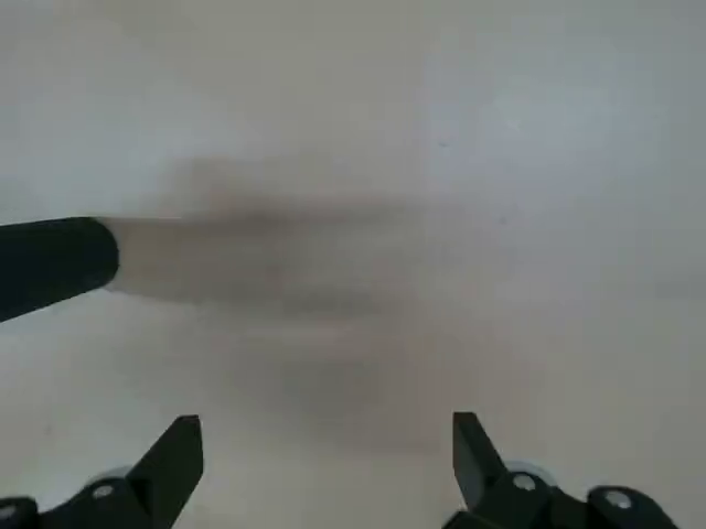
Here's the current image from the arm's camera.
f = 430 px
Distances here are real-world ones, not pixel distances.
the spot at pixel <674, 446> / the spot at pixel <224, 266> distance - 55 cm
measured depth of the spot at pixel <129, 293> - 57 cm
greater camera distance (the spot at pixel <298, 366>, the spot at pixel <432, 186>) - The spot at pixel <298, 366>
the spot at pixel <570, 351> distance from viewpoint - 47 cm
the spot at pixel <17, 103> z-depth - 54 cm
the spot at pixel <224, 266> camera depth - 53 cm
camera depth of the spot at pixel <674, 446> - 47 cm
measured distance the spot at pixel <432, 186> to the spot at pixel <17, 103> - 53 cm
